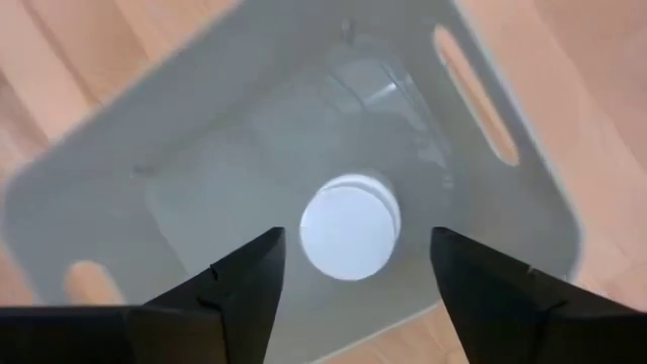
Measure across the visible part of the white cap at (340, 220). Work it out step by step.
Physical size ~ 3.3 cm
Edge pixels: (308, 204), (393, 247)
Apparent size = sqrt((393 - 308)**2 + (247 - 204)**2) = 95 px
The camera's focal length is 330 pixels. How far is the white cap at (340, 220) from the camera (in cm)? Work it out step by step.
Distance = focal length * physical size / apparent size = 330 * 3.3 / 95 = 11.5 cm
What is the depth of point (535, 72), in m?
0.168
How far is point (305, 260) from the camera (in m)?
0.197
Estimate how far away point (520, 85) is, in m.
0.169
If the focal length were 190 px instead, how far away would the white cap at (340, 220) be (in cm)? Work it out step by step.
Distance = focal length * physical size / apparent size = 190 * 3.3 / 95 = 6.6 cm
